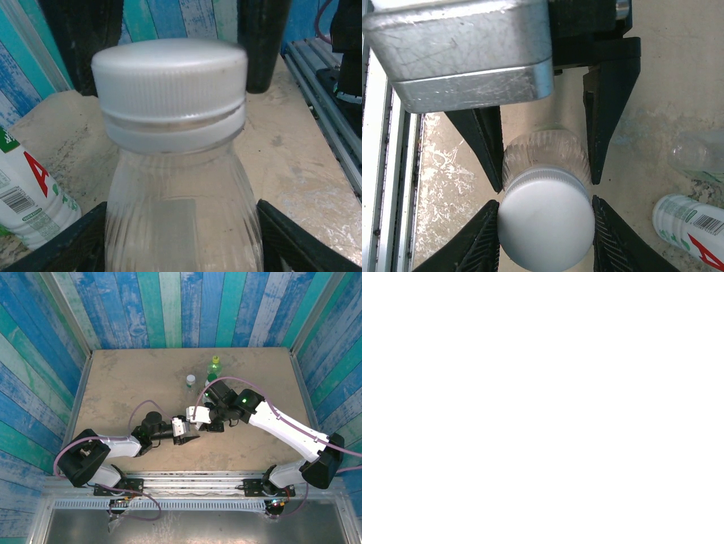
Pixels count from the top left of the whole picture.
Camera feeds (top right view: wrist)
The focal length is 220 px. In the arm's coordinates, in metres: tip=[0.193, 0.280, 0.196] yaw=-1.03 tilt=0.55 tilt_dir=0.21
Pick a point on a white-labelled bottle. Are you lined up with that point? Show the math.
White-labelled bottle: at (687, 224)
Going straight down, the gripper lands at: (546, 210)
Offset right in the picture ~ 0.185 m
Offset up in the picture ~ -0.062 m
Picture right, in the arm's axes = (cos(yaw), sin(yaw)) = (cos(-1.03), sin(-1.03)) = (0.515, -0.857)
Picture up, in the arm's axes = (-sin(yaw), cos(yaw)) = (0.857, 0.515)
Move = offset right * picture right + offset up * picture up = 0.185 * (0.515, -0.857) + (-0.062) * (0.857, 0.515) = (0.042, -0.190) m
New position = tip + move = (0.193, 0.280) + (0.042, -0.190) = (0.235, 0.090) m
Distance to move = sqrt(0.042**2 + (-0.190)**2) = 0.195 m
Lined up (within 0.02 m)? 0.195 >= 0.02, so no
